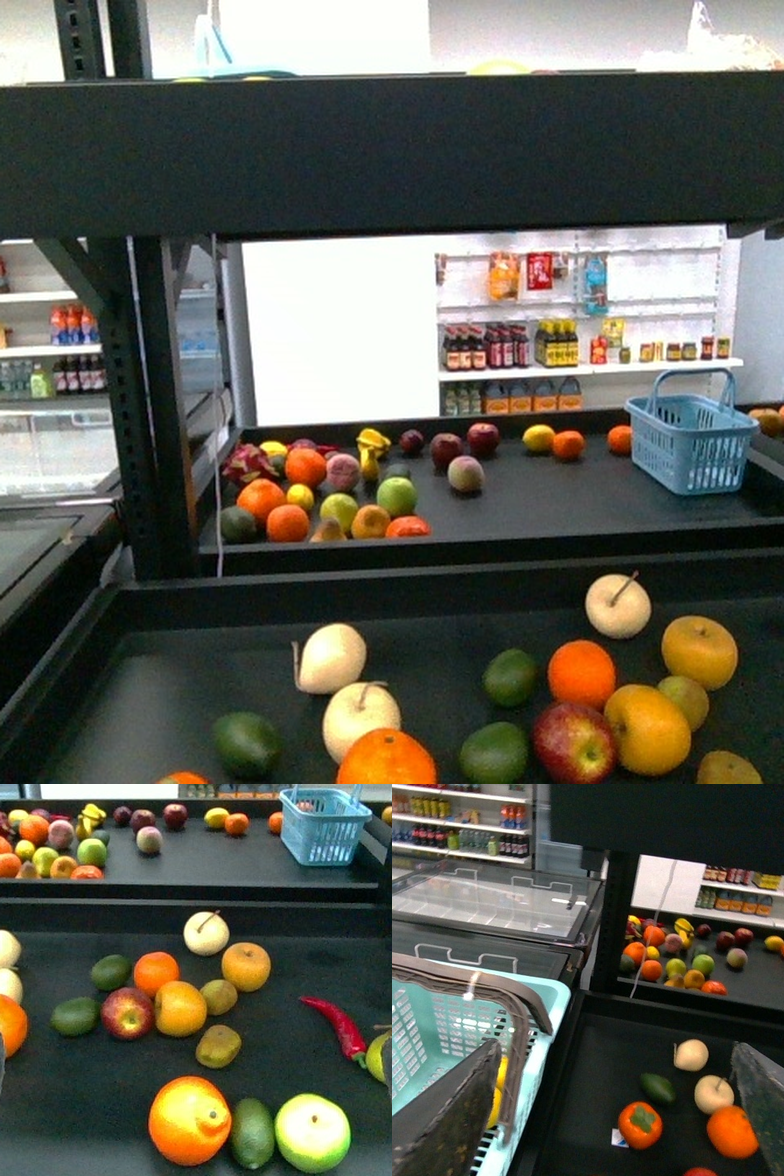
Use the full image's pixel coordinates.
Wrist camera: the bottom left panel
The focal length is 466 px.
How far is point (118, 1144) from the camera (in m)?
0.567
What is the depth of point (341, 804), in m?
1.502
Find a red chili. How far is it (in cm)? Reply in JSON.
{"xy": [336, 1021], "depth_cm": 72.9}
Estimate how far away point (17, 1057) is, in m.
0.687
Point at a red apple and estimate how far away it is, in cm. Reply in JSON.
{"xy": [129, 1014], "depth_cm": 68.6}
